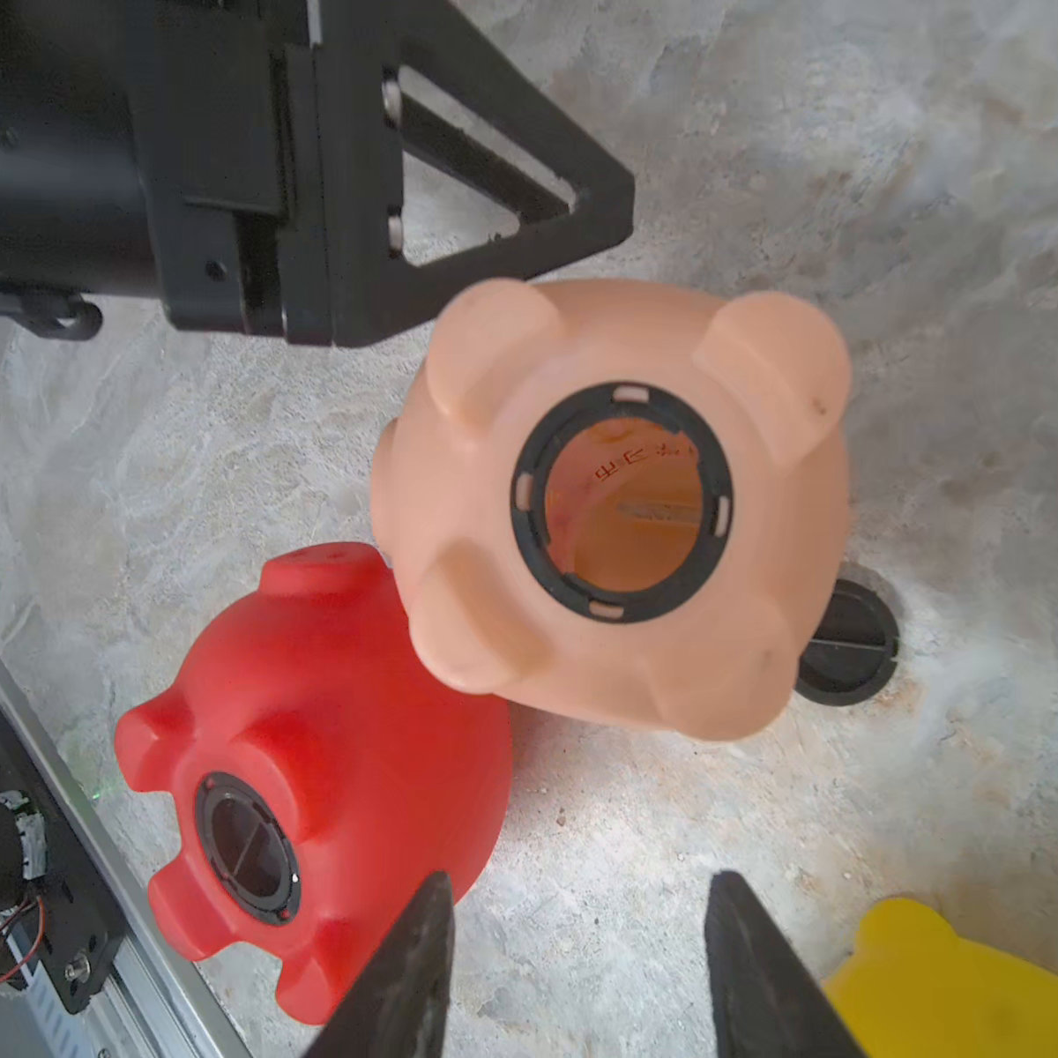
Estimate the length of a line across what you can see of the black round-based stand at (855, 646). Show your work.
Real size ≈ 3.5 cm
Opposite edges: (828, 705), (879, 597)
Size in the image = √((879 − 828)² + (705 − 597)²) = 119 px
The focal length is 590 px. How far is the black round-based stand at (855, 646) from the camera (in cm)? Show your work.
Depth = focal length × real size / size in the image = 590 × 3.5 / 119 = 17.4 cm
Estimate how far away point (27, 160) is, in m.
0.111
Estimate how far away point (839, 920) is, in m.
0.187
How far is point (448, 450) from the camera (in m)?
0.106
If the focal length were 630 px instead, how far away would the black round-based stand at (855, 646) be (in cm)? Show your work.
Depth = focal length × real size / size in the image = 630 × 3.5 / 119 = 18.5 cm
